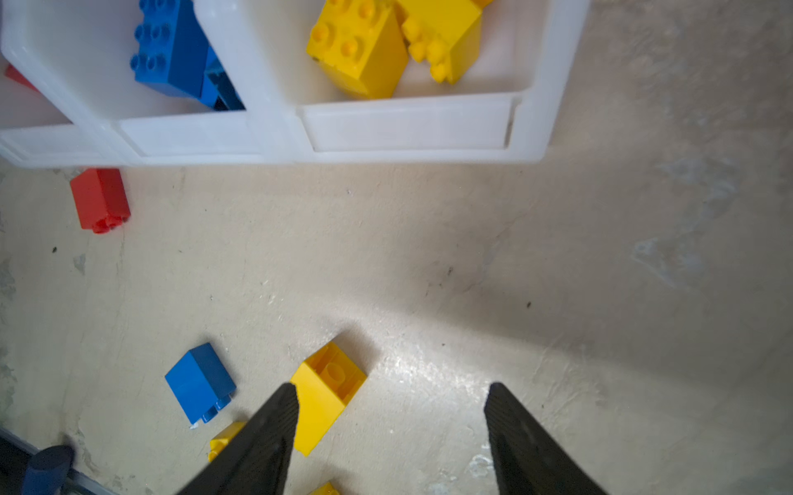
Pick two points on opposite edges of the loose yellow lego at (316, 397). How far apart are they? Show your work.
True size ≈ 3.2 cm
Opposite edges: (291, 377), (340, 415)
Size in the image = √((340 − 291)² + (415 − 377)²) = 62 px
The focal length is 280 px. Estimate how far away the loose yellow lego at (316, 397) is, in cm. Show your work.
Distance = focal length × true size ÷ size in the image = 280 × 3.2 ÷ 62 = 14.5 cm
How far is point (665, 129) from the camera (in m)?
0.130
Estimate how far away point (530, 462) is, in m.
0.067
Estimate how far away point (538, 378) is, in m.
0.147
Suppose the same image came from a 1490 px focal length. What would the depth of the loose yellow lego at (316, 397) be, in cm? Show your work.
Distance = focal length × true size ÷ size in the image = 1490 × 3.2 ÷ 62 = 76.9 cm
